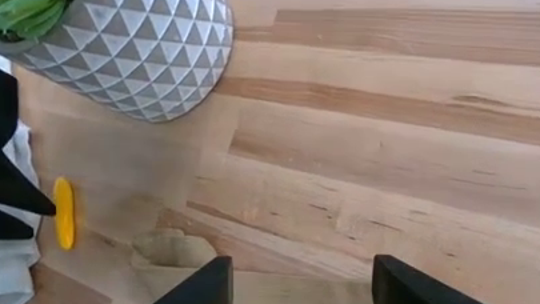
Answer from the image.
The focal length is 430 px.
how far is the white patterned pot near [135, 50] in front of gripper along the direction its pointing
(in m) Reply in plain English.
In the pointing direction, the distance still to close between the jaws and the white patterned pot near [135, 50] is 0.18 m.
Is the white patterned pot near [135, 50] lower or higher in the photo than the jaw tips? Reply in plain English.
The white patterned pot near [135, 50] is higher in the photo.
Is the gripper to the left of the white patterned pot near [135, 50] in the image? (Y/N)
N
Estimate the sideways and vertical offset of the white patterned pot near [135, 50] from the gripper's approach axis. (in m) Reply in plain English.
To center the white patterned pot near [135, 50] on the tool axis, the gripper moves 0.09 m to the left and 0.05 m up.
